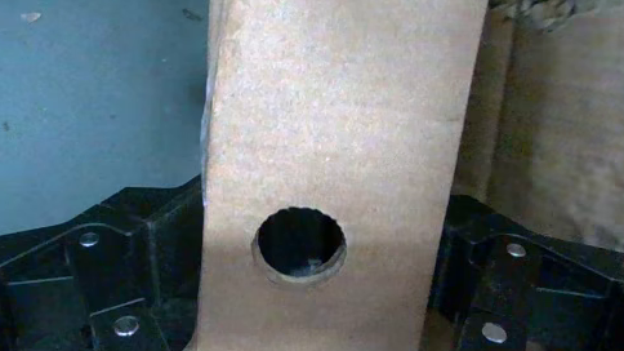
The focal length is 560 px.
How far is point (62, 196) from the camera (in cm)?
27.7
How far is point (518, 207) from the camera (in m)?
0.15
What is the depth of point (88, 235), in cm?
11.5
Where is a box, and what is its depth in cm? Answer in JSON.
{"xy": [339, 129], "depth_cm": 11.8}
